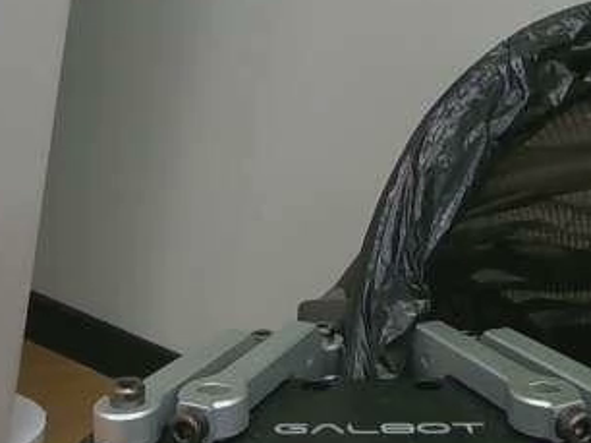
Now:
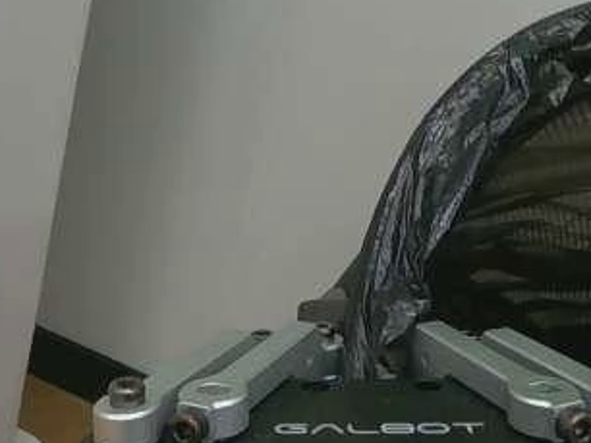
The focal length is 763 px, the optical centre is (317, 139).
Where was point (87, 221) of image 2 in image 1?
[86, 188]
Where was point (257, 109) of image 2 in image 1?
[255, 69]
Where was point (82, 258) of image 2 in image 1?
[81, 225]
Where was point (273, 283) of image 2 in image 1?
[275, 247]
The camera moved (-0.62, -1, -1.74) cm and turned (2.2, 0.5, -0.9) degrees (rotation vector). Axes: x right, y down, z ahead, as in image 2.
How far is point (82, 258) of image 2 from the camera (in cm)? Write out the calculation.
Match in image 1: (81, 225)
Lens distortion: small
Corrected for the turn = (81, 225) rotated by (-2.2, -0.5, 0.9) degrees = (71, 251)
Shift in x = 71 - 82 = -11 px
Pixels from centre = 71 - 317 = -246 px
Depth = (focal length * move right - pixels from centre * move ahead) / shift = (763 * (-0.62) - (-246) * (-1.74)) / (-11) = (-473.06 - 428.04) / (-11) = -901.1 / (-11) = 81.9 cm
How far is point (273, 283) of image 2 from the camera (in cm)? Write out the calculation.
Match in image 1: (275, 247)
Lens distortion: small
Corrected for the turn = (275, 247) rotated by (-2.2, -0.5, 0.9) degrees = (266, 276)
Shift in x = 266 - 273 = -7 px, too small to triangulate
Depth: about 75.2 cm
